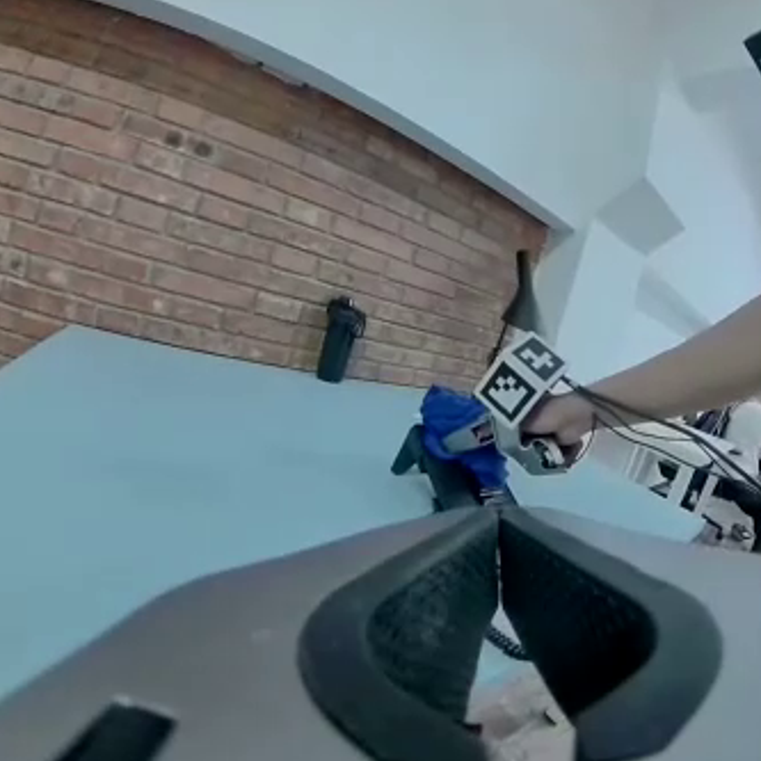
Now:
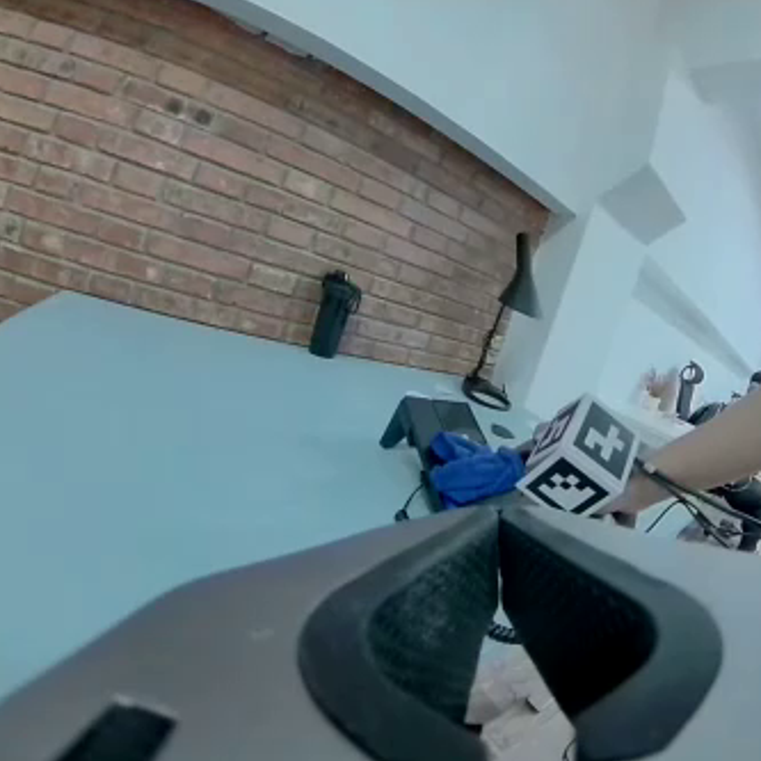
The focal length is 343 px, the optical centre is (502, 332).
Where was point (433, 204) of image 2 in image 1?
[433, 226]
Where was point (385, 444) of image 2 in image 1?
[396, 470]
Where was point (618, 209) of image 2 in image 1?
[615, 222]
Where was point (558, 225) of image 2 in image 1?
[557, 240]
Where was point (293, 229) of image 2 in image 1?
[297, 257]
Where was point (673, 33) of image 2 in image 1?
[662, 43]
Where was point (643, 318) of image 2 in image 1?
[645, 326]
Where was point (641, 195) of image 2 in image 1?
[638, 207]
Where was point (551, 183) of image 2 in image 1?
[548, 200]
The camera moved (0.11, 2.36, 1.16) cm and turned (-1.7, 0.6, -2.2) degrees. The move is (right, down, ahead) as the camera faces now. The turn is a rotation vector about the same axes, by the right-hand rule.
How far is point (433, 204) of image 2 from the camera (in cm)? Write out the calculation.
Match in image 1: (433, 226)
Lens distortion: small
Corrected for the turn = (433, 226) rotated by (1.7, -0.6, 2.2) degrees = (433, 212)
Parallax in y = 212 - 204 = 8 px, too small to triangulate
Depth by eye ~ 95.8 cm
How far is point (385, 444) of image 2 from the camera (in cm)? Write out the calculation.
Match in image 1: (396, 470)
Lens distortion: too large to triangulate
Depth by eye ~ 50.0 cm
